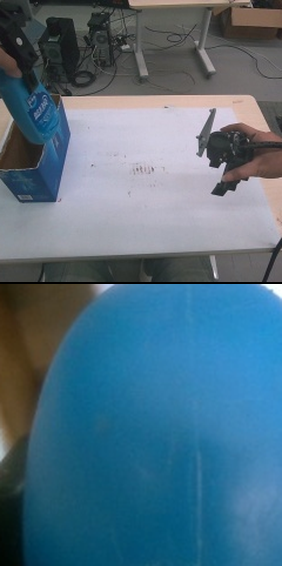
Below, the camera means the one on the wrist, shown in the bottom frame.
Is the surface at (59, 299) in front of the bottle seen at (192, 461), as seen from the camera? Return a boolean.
false
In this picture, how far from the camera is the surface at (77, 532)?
about 6 centimetres
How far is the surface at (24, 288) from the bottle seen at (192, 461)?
about 39 centimetres
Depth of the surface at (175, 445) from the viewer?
about 6 centimetres
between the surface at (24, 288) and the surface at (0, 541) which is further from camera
the surface at (24, 288)
